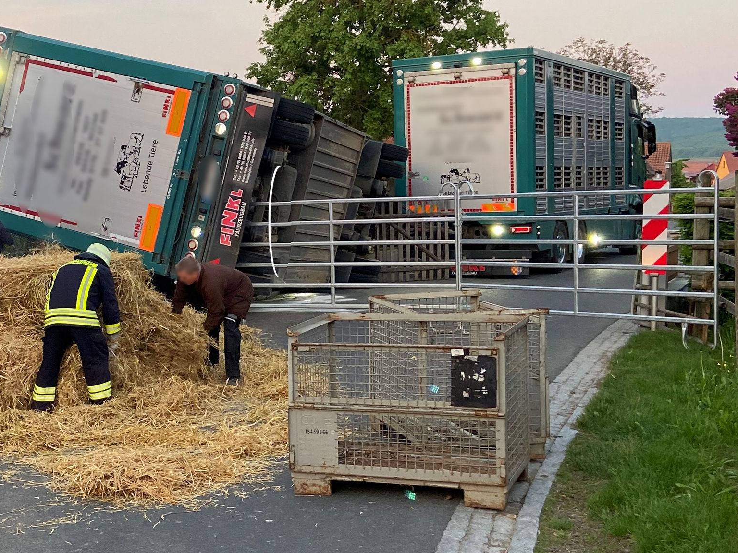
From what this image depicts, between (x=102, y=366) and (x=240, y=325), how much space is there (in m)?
2.68

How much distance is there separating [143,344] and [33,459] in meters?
2.17

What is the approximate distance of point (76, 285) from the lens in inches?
280

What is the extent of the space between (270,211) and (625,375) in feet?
17.5

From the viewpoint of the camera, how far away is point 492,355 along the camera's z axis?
5.05 m

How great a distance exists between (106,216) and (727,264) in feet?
22.9

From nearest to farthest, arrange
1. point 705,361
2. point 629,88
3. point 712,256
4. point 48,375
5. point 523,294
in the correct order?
1. point 48,375
2. point 705,361
3. point 712,256
4. point 523,294
5. point 629,88

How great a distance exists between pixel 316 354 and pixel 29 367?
2.97 meters

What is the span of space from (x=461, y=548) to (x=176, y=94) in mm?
7649

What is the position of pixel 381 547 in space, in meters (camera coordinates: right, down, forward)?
(0.06, 1.36, 4.66)

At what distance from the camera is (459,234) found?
11.4 meters

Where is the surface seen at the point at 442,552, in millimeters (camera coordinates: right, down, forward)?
(361, 1356, 4595)

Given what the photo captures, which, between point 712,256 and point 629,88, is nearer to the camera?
point 712,256

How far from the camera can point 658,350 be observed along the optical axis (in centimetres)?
928

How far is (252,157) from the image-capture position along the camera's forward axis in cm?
1114

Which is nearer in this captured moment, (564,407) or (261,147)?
(564,407)

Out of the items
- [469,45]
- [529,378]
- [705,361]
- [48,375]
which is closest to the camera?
[529,378]

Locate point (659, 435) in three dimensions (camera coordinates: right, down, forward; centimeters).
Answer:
(191, 104, 622)

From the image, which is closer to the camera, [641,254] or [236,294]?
[236,294]

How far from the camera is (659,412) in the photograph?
6.69 metres

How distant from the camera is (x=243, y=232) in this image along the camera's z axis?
456 inches

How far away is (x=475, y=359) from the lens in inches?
200

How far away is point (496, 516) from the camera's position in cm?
509
